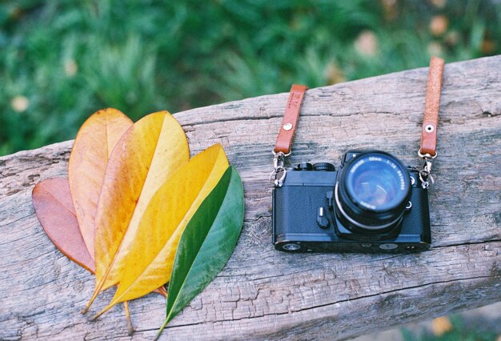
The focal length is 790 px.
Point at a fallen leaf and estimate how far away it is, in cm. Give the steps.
Pixel: (134, 190)
Edge pixels: (84, 310), (166, 111)
Size in the image = √((166 − 84)² + (310 − 111)²) = 215 px
True size ≈ 20.0 cm
Distance = focal length × true size / size in the image = 790 × 20.0 / 215 = 73.5 cm
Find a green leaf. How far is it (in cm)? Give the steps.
Pixel: (206, 242)
Edge pixels: (158, 335), (238, 175)
Size in the image = √((238 − 158)² + (335 − 175)²) = 179 px
True size ≈ 16.2 cm
Distance = focal length × true size / size in the image = 790 × 16.2 / 179 = 71.5 cm
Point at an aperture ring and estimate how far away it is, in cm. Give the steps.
Pixel: (357, 222)
Edge pixels: (335, 202), (395, 225)
Size in the image = √((395 − 335)² + (225 − 202)²) = 64 px
True size ≈ 5.6 cm
Distance = focal length × true size / size in the image = 790 × 5.6 / 64 = 69.1 cm
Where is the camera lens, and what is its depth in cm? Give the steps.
Pixel: (372, 192)
Edge pixels: (358, 230), (386, 153)
Size in the image = √((386 − 358)² + (230 − 153)²) = 82 px
True size ≈ 7.0 cm
Distance = focal length × true size / size in the image = 790 × 7.0 / 82 = 67.4 cm
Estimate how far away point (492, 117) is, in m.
0.807
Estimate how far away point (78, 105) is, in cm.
104.9
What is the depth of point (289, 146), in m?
0.776
